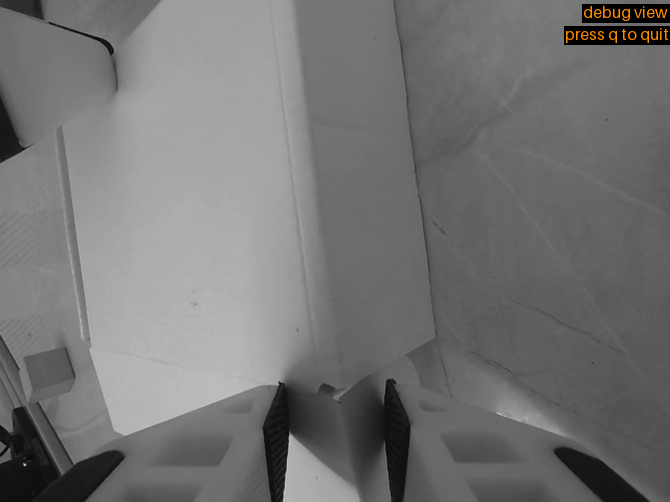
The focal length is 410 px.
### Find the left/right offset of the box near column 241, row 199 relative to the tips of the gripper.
left: 23 millimetres

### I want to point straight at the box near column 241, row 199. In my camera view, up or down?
up

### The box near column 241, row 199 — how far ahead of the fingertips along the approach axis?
about 25 millimetres

